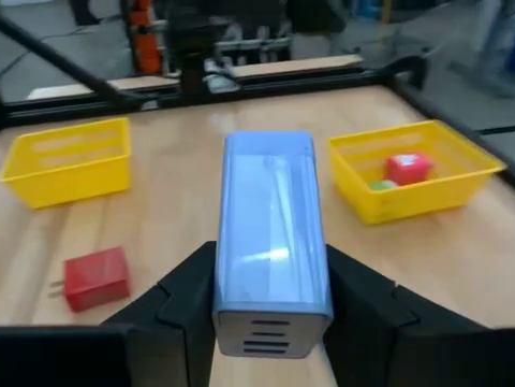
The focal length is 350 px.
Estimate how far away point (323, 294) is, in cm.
7.5
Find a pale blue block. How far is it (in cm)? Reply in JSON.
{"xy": [271, 232], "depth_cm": 8.3}
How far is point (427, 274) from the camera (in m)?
0.323
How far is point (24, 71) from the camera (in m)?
3.191
